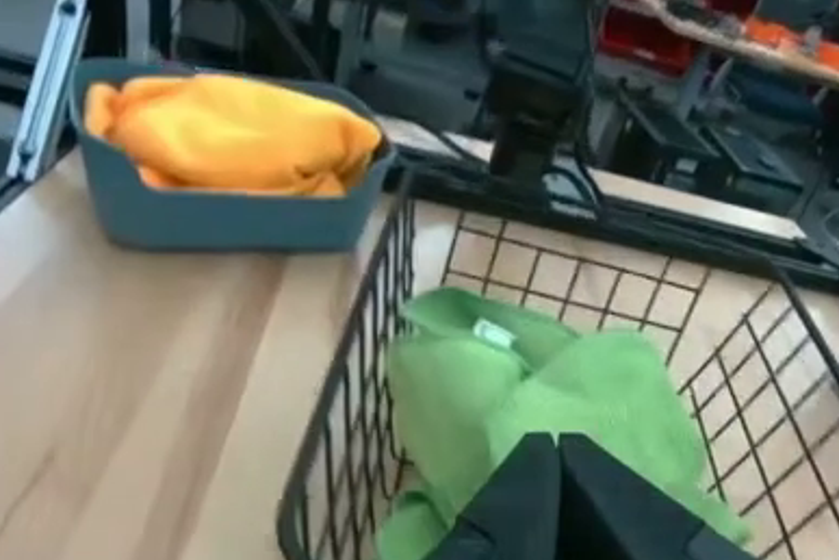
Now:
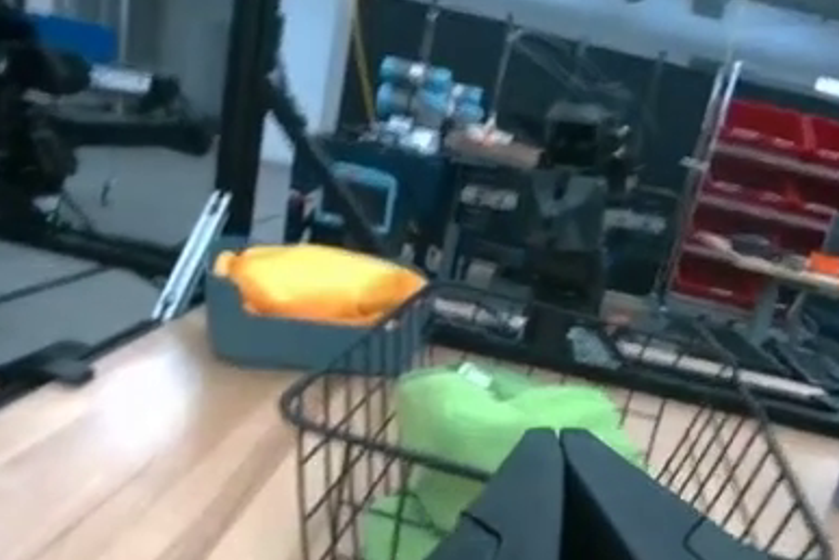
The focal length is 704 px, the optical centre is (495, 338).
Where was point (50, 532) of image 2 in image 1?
out of view
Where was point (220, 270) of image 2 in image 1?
[97, 116]
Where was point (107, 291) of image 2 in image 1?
out of view
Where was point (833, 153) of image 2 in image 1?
out of view
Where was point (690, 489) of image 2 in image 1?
[695, 387]
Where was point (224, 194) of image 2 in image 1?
out of view
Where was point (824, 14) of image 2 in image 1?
out of view
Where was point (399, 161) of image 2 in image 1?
out of view
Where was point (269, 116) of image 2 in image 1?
out of view
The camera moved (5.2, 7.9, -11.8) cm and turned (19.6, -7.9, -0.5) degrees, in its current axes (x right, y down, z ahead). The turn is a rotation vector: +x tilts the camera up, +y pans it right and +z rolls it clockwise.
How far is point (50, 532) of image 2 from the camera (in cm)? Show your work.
In image 1: out of view, so can't triangulate
Depth: about 34.9 cm
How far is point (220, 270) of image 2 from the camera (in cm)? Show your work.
In image 1: (97, 116)
Lens distortion: small
Without the rotation = (97, 116) rotated by (-19.6, 7.9, 0.5) degrees = (232, 367)
Parallax in y = 367 - 270 = 97 px
Pixels from centre = 367 - 338 = 29 px
Depth = (focal length * move down - pixels from centre * move ahead) / parallax = (704 * 7.9 - 29 * (-11.8)) / 97 = (5561.6 - (-342.2)) / 97 = 5903.8 / 97 = 60.9 cm
